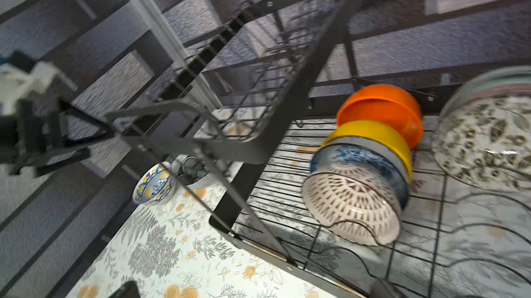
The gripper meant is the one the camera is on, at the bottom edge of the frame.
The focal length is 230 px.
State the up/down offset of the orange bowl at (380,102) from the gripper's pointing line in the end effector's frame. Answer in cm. up 1.4 cm
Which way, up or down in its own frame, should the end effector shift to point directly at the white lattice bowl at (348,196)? down
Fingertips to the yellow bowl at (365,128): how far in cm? approximately 23.5 cm
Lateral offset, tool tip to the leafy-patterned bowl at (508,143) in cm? right 29.8 cm
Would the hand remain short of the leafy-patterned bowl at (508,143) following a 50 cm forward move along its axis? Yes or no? no
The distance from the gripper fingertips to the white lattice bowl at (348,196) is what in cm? approximately 25.9 cm
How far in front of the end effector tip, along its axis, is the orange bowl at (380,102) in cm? approximately 24.4 cm
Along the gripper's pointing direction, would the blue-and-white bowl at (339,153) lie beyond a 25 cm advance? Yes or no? no
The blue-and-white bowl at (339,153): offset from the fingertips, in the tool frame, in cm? right 9.5 cm; down 2.4 cm; forward 17.7 cm
